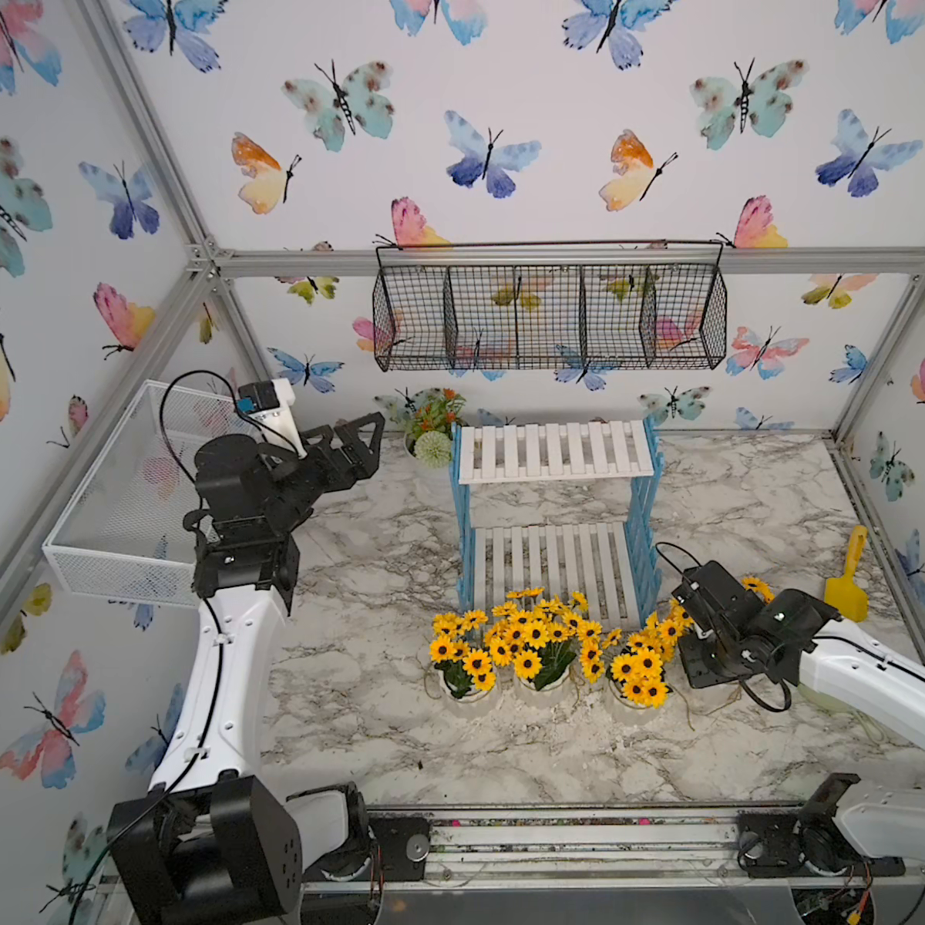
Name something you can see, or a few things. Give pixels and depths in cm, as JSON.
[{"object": "blue white slatted shelf", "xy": [570, 510], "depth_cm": 111.4}, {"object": "red green flower pot", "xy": [428, 442], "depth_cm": 99.3}]
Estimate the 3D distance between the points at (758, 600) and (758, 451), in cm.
64.7
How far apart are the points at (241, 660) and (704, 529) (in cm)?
82.7
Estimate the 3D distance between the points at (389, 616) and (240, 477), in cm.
49.0
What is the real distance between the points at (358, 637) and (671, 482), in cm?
65.0
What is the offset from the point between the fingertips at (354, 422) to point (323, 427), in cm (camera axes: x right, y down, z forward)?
-4.5, 0.4, 1.3
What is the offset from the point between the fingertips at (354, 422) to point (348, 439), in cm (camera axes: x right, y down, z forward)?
2.2, 2.9, -9.1
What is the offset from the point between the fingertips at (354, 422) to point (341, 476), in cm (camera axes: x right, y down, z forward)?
1.0, 7.0, -8.3
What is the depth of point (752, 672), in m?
0.600
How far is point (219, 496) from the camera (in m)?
0.533
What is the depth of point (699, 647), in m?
0.733
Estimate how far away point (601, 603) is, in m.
0.973
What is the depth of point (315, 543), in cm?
106.1
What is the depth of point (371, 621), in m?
0.969
